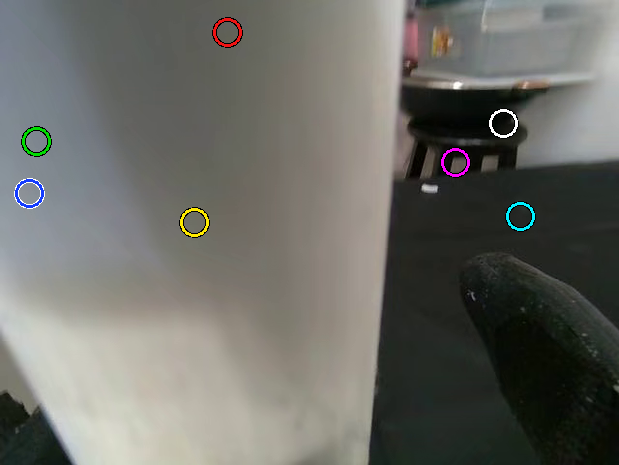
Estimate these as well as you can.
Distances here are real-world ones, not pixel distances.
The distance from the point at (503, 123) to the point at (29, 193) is 92 cm.
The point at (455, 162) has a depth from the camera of 84 cm.
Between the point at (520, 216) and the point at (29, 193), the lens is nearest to the point at (29, 193).
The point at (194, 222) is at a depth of 4 cm.
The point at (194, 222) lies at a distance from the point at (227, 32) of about 2 cm.
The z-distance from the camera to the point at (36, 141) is 4 cm.
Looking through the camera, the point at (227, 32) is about 3 cm away.
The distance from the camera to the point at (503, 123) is 82 cm.
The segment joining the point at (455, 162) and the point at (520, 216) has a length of 41 cm.
